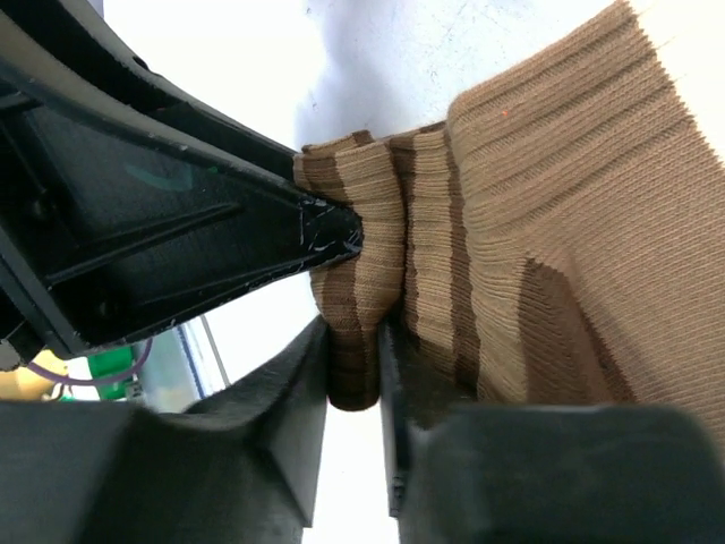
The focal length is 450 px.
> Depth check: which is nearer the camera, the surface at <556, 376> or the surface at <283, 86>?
The surface at <556, 376>.
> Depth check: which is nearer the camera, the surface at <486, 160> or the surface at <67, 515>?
The surface at <67, 515>.
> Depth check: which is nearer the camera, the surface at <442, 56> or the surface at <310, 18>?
The surface at <442, 56>.
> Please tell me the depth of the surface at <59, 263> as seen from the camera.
110 millimeters.
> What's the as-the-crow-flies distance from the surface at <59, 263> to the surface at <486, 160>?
105 millimeters.
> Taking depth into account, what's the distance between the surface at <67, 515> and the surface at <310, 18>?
169 millimeters.
